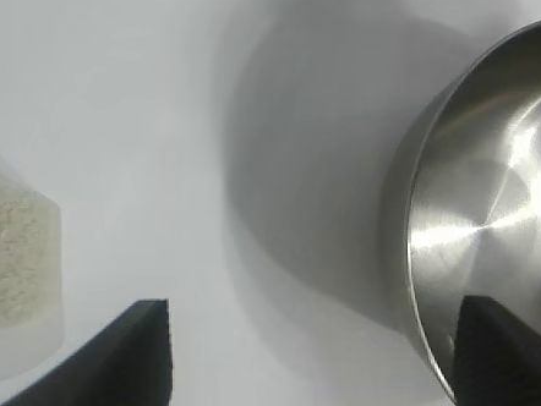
Operator: how far away is point column 289, row 141 from point column 383, row 175
Answer in centimetres.
Robot: 6.1 cm
Operator: What's the camera depth reading for point column 289, row 141, in centimetres?
Robot: 34.3 cm
Operator: What is the distance between the camera and point column 48, row 202, in centimetres?
Robot: 30.5 cm
Operator: Please tell me the depth of point column 185, row 369 as seen from the camera. Answer in centimetres.
Robot: 33.1 cm
